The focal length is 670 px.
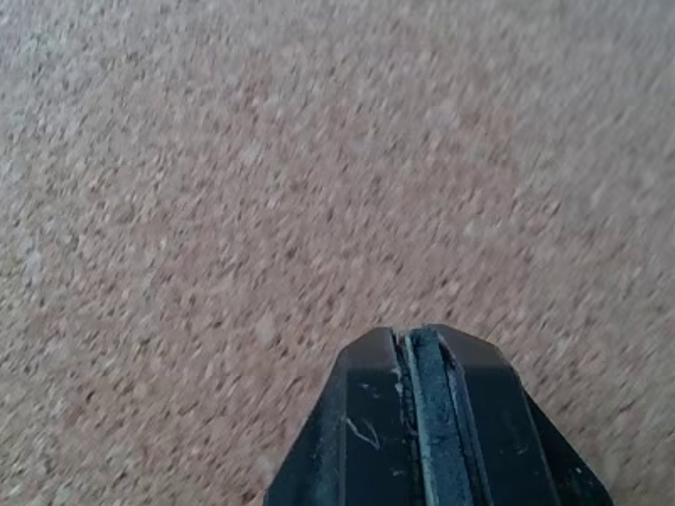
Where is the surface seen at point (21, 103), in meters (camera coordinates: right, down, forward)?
(-0.066, -0.031, 0.143)

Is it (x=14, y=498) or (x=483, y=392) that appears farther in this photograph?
(x=14, y=498)

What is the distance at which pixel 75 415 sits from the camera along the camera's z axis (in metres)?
0.11

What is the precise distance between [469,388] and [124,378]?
0.07 meters

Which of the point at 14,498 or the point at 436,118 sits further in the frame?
the point at 436,118

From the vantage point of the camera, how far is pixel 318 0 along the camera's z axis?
0.16m

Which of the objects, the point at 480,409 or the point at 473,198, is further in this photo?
the point at 473,198

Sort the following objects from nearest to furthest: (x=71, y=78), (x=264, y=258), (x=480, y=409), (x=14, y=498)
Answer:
(x=480, y=409), (x=14, y=498), (x=264, y=258), (x=71, y=78)

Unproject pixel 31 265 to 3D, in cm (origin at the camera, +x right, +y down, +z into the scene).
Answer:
(-5.6, 0.2, 12.3)

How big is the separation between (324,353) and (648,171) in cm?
7.8

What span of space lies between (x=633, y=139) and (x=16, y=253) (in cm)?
12.6

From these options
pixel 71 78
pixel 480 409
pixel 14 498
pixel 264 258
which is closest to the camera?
pixel 480 409

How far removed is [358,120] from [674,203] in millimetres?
67

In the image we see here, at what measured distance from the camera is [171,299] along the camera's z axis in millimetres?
120

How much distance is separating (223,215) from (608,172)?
3.09 inches

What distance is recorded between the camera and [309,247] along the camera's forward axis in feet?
0.41

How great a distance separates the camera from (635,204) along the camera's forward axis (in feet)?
0.44

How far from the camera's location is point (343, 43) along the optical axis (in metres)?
0.15

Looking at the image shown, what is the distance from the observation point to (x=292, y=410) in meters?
0.11

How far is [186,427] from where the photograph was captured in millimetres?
108

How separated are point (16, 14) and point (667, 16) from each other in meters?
0.15

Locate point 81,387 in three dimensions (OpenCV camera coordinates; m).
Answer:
(-0.043, 0.023, 0.111)

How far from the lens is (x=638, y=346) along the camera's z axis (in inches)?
4.62
